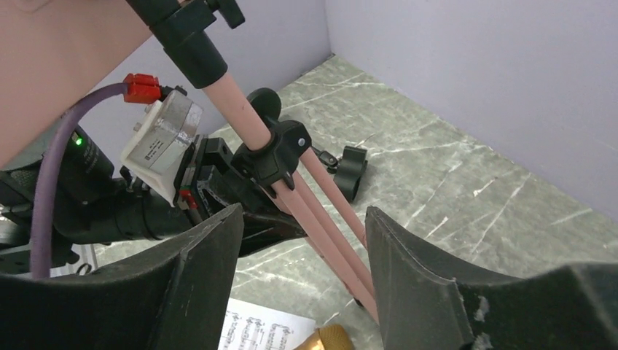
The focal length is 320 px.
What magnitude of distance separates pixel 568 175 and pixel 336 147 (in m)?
0.38

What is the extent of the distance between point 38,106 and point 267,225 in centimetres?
17.7

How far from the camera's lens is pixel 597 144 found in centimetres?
41.1

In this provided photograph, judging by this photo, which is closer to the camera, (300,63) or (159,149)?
(159,149)

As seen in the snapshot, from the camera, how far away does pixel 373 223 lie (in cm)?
12.5

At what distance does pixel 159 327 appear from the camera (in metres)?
0.07

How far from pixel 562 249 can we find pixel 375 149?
329 mm

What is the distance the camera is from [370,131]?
0.65 metres

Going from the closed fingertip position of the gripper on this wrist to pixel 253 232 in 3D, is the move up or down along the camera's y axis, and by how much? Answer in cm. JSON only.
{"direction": "down", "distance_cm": 3.5}

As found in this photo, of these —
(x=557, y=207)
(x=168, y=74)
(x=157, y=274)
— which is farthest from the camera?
(x=168, y=74)

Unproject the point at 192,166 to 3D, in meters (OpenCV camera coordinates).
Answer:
(-0.094, -0.005, 0.242)

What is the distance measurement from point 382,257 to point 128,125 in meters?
0.70

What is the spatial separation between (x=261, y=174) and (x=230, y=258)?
0.10 metres

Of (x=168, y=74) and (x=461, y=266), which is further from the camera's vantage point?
(x=168, y=74)

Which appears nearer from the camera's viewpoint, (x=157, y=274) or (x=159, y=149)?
(x=157, y=274)

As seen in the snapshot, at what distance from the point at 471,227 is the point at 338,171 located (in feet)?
0.75

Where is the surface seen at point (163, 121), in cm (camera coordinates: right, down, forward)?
(-9.2, -3.2, 19.1)

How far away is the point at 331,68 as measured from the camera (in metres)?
0.80

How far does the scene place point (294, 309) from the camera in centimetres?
47.4

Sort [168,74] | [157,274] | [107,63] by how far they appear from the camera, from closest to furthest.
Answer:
[157,274] < [107,63] < [168,74]

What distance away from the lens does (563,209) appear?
472mm

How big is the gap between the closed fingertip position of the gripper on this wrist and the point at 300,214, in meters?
0.09

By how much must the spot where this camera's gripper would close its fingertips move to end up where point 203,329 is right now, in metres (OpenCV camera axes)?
(-0.029, 0.030, -0.052)

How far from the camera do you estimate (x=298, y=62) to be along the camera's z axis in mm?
817

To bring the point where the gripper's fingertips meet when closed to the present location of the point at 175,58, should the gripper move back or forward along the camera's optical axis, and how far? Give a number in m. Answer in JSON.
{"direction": "forward", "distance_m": 0.022}

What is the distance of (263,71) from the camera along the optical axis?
0.77 m

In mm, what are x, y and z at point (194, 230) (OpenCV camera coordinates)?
(-42, 20, 110)
